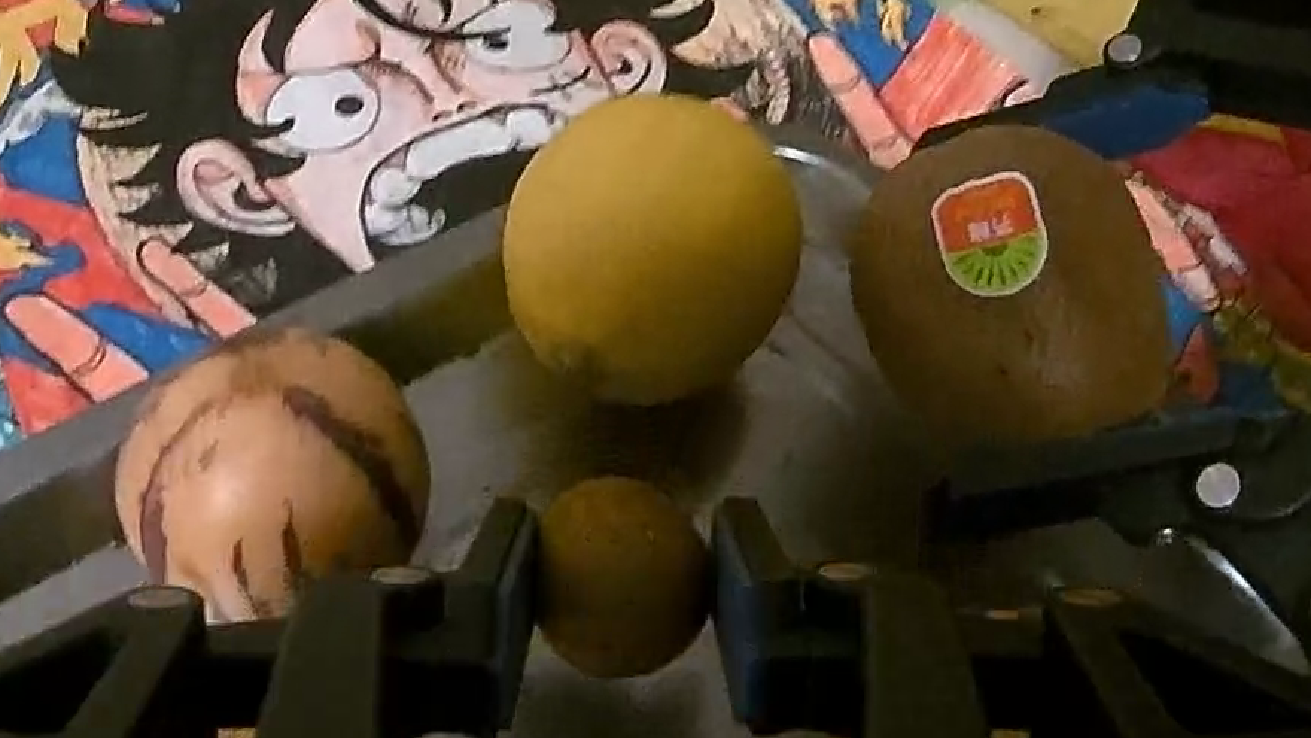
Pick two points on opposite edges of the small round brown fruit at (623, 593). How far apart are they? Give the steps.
Actual size: about 2.9 cm
Endpoints: (623, 476), (623, 680)
Apparent size = 680 - 476 = 204 px
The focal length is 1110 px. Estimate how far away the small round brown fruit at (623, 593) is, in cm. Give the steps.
Distance from the camera = focal length * actual size / apparent size = 1110 * 2.9 / 204 = 15.8 cm
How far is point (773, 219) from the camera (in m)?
0.205
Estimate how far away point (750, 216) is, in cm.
20.2
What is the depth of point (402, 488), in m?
0.164
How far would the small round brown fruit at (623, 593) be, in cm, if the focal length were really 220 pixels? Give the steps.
Distance from the camera = focal length * actual size / apparent size = 220 * 2.9 / 204 = 3.1 cm
